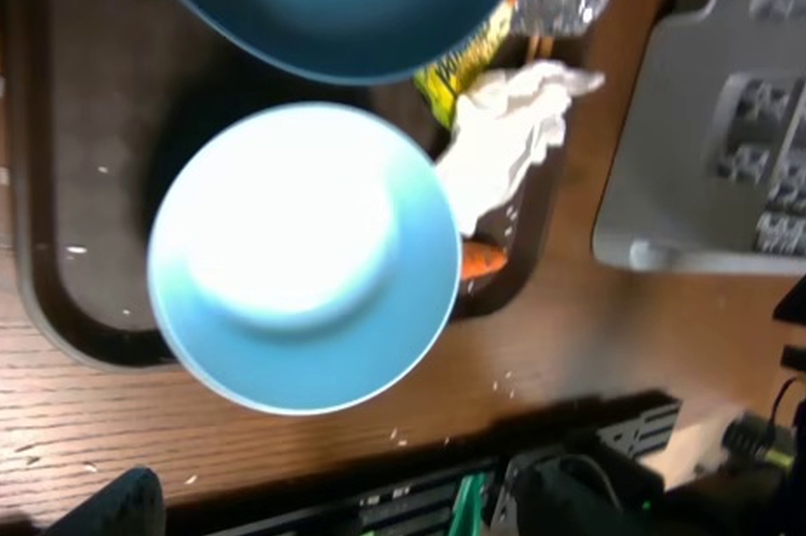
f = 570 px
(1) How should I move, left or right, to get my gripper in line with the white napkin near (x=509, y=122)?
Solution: Right.
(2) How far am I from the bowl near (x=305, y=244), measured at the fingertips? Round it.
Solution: Around 0.17 meters.
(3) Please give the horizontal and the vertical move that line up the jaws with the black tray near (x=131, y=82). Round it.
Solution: Left: 0.08 meters, up: 0.05 meters.
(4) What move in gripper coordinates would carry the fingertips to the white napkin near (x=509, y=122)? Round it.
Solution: Right: 0.09 meters, up: 0.02 meters, forward: 0.25 meters.
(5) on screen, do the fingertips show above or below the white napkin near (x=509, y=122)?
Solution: Below.
